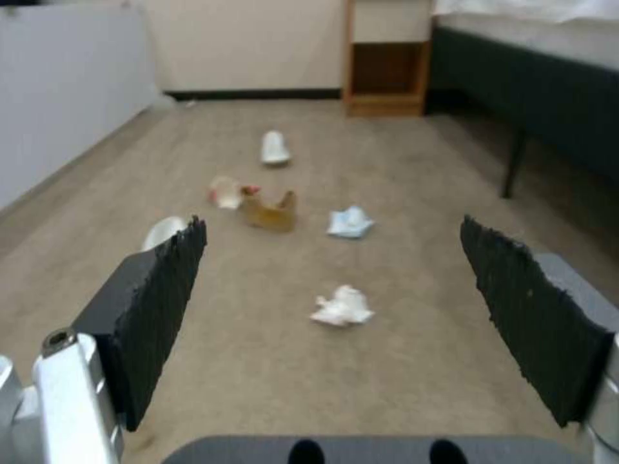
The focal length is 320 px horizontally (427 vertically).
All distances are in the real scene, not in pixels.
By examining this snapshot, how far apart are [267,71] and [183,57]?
0.50m

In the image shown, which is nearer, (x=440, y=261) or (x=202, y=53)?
(x=440, y=261)

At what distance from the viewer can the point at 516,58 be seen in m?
0.93

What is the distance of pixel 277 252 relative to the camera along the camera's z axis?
2.694ft

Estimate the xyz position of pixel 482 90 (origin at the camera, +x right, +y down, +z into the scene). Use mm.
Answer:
(618, -381, 1121)

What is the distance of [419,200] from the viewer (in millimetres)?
1009

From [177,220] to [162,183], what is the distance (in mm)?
294

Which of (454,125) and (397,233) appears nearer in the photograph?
(397,233)

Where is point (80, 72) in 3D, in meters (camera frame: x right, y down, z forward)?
(-0.928, -0.484, 1.262)

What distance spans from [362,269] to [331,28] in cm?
137.7

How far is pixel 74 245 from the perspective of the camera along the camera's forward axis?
0.85 meters

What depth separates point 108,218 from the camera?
0.95 meters

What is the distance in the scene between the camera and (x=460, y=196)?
101.8cm

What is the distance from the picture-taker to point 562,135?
78.3cm

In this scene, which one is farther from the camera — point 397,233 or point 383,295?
point 397,233

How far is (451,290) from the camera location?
0.71 meters

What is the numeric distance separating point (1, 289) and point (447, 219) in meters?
1.15

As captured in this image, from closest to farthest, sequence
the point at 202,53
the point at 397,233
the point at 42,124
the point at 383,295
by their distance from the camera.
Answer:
the point at 383,295 < the point at 397,233 < the point at 42,124 < the point at 202,53

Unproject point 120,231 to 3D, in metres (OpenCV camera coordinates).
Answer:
(-0.544, -0.001, 0.897)

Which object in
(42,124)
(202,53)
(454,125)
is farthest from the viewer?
(202,53)

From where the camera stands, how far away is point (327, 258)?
2.630ft

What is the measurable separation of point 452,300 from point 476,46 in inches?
32.01

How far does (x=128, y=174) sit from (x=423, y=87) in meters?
1.39
